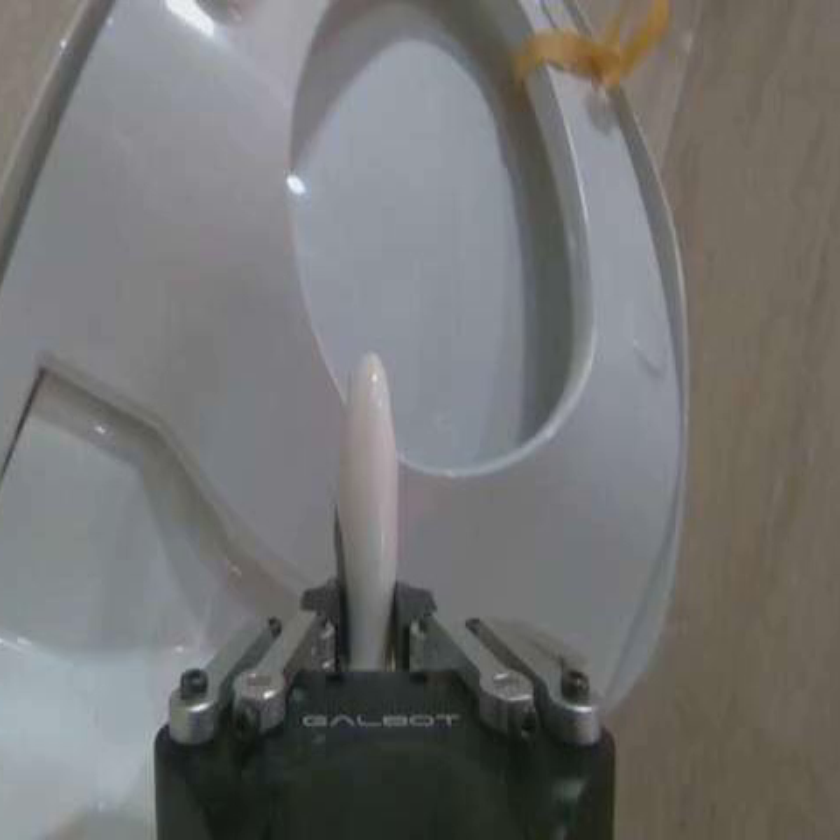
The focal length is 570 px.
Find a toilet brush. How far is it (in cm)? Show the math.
Position in the image: (368, 464)
Edges: (336, 511), (398, 511)
Size in the image = 398 − 336 = 62 px
Real size ≈ 2.0 cm
Distance from the camera = focal length × real size / size in the image = 570 × 2.0 / 62 = 18.4 cm
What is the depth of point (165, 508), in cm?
28.4
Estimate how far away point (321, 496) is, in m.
0.299
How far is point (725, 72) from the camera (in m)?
0.870
